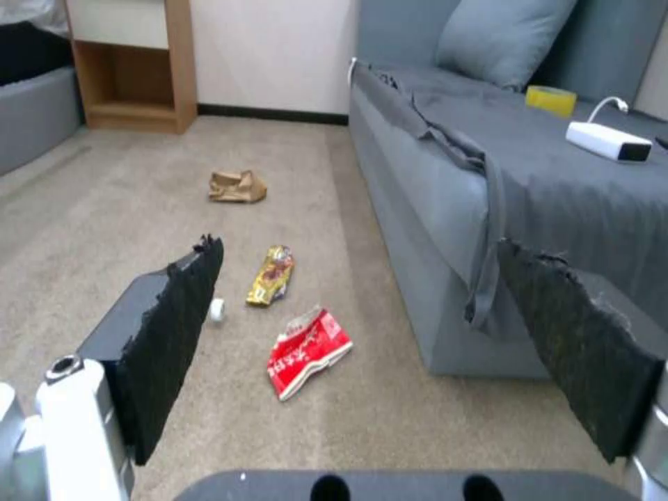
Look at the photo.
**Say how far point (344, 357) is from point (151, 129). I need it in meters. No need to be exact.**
1.36

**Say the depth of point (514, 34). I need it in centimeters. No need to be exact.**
109

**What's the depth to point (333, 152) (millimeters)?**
1565

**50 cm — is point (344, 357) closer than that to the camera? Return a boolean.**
false

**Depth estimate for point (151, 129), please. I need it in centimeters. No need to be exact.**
154

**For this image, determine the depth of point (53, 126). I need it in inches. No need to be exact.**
51

